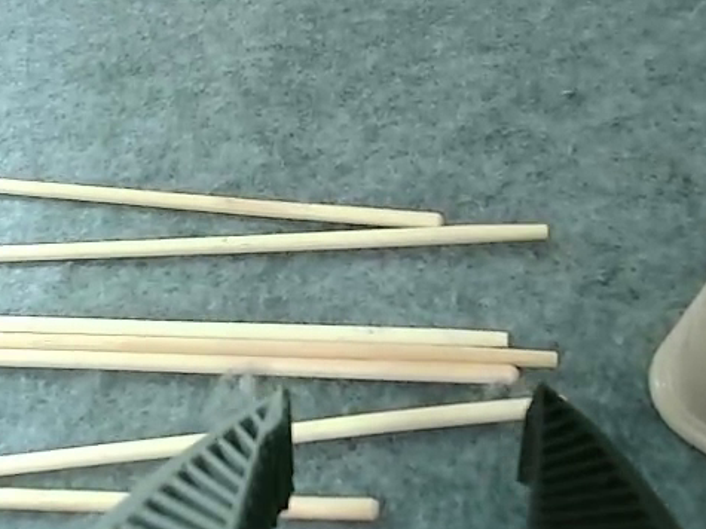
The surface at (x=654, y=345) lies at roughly 180 millimetres from the camera.
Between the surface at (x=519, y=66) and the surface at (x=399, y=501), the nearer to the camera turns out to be the surface at (x=399, y=501).
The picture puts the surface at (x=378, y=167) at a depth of 228 millimetres.
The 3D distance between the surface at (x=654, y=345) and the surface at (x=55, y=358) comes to 173 millimetres.
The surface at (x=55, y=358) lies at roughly 203 millimetres from the camera.
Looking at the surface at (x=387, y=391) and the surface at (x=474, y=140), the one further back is the surface at (x=474, y=140).
